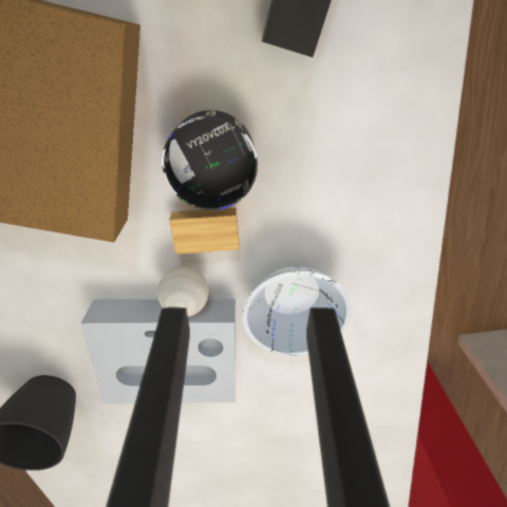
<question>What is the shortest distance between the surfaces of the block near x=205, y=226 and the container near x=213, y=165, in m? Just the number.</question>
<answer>0.011</answer>
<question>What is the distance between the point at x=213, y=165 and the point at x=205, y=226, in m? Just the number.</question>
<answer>0.047</answer>
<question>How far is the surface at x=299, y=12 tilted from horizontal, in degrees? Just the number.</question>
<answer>0</answer>
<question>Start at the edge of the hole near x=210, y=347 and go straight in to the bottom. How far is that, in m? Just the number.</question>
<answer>0.010</answer>
